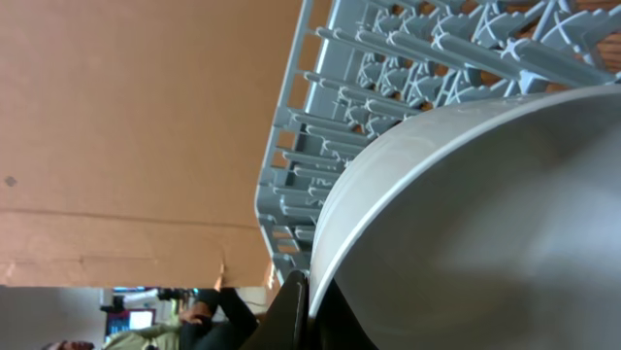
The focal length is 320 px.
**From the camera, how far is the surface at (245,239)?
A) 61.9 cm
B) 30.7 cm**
A

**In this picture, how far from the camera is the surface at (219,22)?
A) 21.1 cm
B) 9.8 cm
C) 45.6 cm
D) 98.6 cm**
C

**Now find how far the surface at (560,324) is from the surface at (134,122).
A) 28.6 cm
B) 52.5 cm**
B

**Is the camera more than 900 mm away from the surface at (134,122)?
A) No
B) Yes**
A

